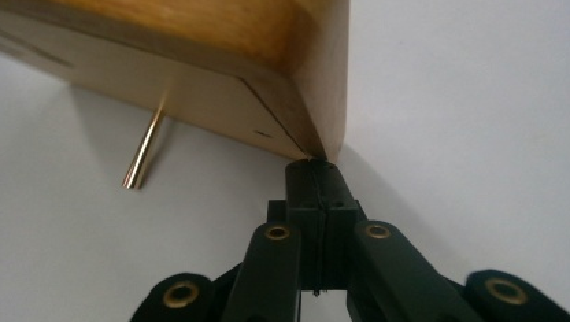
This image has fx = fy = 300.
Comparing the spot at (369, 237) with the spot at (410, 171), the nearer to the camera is the spot at (369, 237).
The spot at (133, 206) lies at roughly 6 inches from the camera.
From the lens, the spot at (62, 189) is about 6 inches away.
